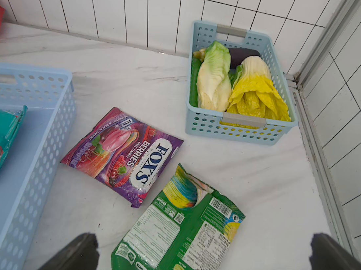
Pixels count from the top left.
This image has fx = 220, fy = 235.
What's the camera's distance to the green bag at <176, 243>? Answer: 0.312 m.
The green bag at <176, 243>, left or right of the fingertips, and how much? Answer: Left: 0.039 m.
